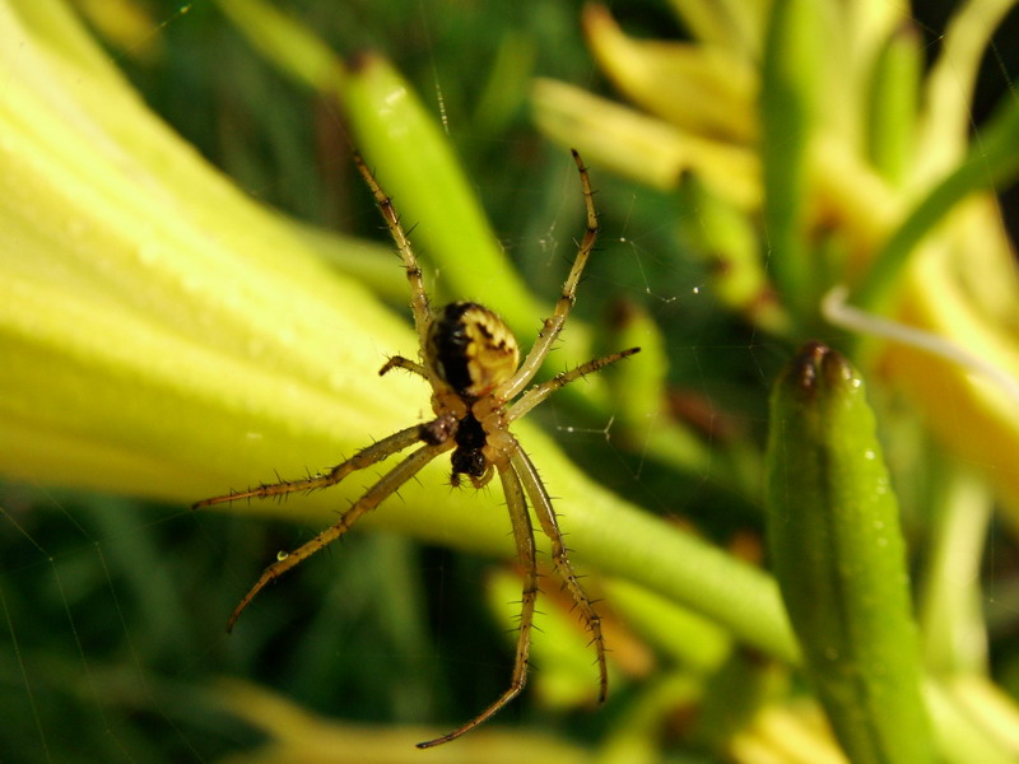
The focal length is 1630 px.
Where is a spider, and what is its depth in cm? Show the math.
Position in the image: (464, 431)
Edges: (448, 741), (576, 155)
Apparent span = √((576 − 448)² + (741 − 155)²) = 600 px
True span ≈ 3.0 cm
Distance = focal length × true span / apparent span = 1630 × 3.0 / 600 = 8.2 cm
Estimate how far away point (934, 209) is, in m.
0.075
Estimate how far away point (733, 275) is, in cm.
8.3
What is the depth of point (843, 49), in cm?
9.2
